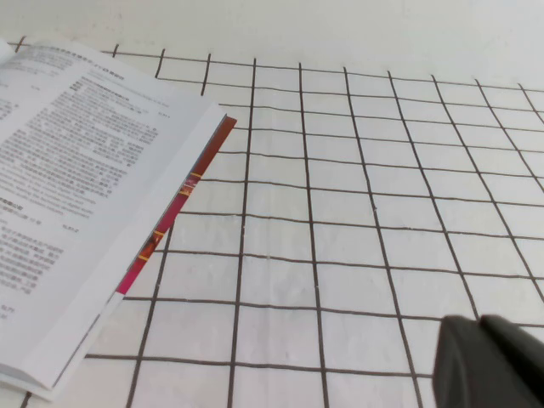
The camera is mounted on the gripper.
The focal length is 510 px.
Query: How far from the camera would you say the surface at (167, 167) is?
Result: Depth: 36.7 centimeters.
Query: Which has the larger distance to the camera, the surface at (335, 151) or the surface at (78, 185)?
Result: The surface at (335, 151).
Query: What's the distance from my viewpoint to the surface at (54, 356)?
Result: 24.2 centimeters.
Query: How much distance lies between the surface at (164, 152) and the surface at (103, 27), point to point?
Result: Roughly 22.4 centimeters in a straight line.
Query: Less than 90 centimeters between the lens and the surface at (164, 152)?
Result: yes
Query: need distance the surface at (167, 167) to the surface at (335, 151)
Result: Best guess: 14.1 centimeters.
